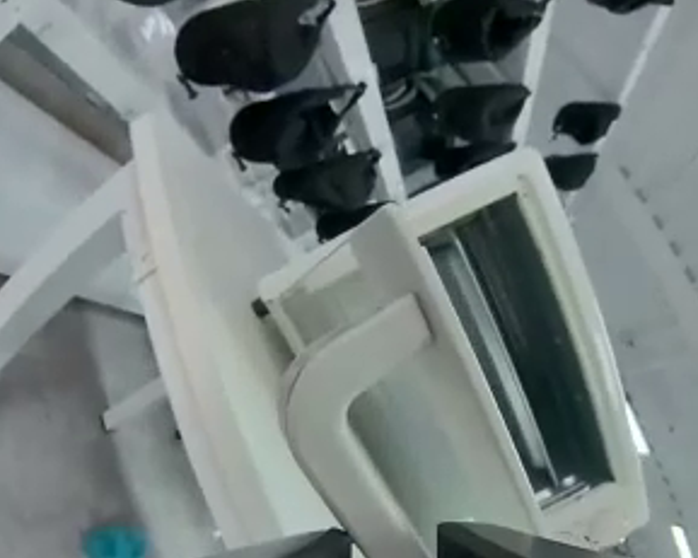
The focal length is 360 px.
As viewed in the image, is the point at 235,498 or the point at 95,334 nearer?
the point at 235,498

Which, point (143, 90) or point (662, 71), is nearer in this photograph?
point (143, 90)

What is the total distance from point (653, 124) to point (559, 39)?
60.81 inches

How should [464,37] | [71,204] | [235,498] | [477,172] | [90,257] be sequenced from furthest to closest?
[71,204], [464,37], [90,257], [477,172], [235,498]

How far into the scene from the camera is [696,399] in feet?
7.683

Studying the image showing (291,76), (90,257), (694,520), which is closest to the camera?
(90,257)

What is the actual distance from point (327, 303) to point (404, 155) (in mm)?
940

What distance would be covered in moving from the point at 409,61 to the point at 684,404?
3869 mm

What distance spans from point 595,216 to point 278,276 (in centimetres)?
392.7

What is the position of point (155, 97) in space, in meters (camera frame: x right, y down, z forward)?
(-0.343, -0.331, 0.610)

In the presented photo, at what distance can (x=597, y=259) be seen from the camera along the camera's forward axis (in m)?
3.506

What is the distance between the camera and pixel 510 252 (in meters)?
0.307

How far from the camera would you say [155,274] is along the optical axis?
0.983 feet

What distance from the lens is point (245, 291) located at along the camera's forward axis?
351 millimetres

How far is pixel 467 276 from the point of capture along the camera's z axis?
32.0 centimetres

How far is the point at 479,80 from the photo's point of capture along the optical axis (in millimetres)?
1211

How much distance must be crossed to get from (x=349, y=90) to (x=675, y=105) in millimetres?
2435

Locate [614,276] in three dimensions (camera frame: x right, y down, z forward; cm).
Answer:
(274.0, -11.9, 326.7)

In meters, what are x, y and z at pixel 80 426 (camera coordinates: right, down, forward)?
(-0.711, 0.352, 0.799)

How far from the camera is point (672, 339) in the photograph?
2558 millimetres

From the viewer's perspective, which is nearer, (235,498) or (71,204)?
(235,498)

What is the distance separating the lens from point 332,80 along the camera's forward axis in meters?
0.736

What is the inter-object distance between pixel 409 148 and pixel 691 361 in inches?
125.63
